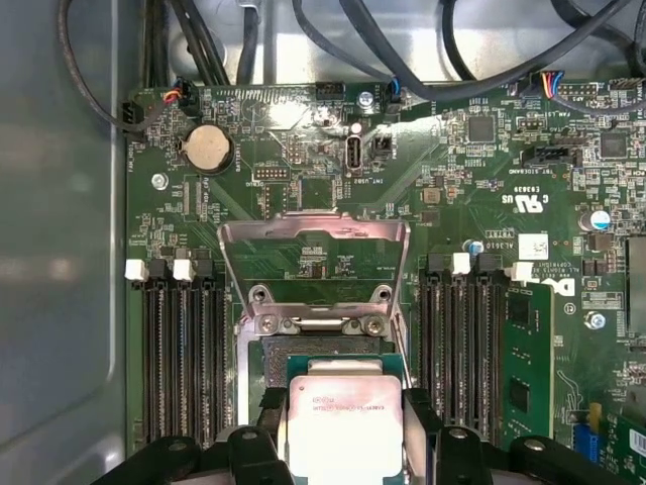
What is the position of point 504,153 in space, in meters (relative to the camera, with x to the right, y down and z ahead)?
(0.082, -0.042, 0.178)

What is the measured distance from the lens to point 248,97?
7.21 inches

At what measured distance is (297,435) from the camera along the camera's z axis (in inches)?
5.92

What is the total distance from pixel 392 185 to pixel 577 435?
13.6cm

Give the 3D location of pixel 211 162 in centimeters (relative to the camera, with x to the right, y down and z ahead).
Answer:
(-4.8, -3.8, 17.8)

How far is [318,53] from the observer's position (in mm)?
196

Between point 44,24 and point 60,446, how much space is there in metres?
0.15

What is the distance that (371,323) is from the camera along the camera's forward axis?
173 millimetres

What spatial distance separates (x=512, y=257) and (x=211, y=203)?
0.451 ft

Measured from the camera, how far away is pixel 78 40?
155 mm

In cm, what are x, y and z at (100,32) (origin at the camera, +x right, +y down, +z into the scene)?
(-9.4, -9.1, 16.9)

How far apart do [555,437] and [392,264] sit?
105mm

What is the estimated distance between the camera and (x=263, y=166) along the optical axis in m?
0.18

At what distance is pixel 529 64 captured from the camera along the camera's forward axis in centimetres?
16.8

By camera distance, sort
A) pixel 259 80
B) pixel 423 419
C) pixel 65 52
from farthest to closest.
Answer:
pixel 259 80, pixel 65 52, pixel 423 419

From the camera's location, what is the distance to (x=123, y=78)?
0.603 ft

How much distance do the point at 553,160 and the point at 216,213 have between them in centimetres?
15.0

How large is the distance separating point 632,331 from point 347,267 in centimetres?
12.8

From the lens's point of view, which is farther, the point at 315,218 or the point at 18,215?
the point at 315,218

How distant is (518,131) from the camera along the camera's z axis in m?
0.18

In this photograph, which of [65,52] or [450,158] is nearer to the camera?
[65,52]

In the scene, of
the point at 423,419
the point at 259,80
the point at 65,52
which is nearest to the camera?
the point at 423,419
